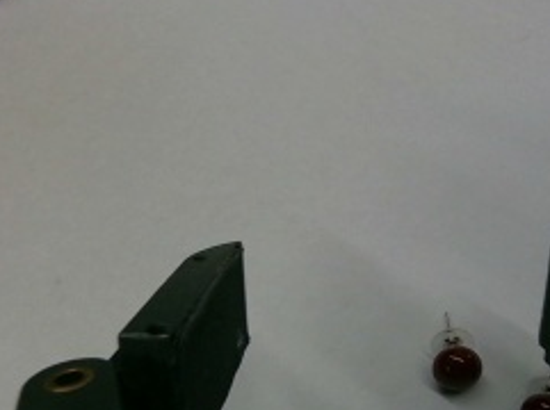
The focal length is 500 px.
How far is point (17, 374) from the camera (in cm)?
13.9
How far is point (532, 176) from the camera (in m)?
0.148
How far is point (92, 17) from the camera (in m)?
0.231
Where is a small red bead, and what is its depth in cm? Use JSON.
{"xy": [457, 365], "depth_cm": 11.6}
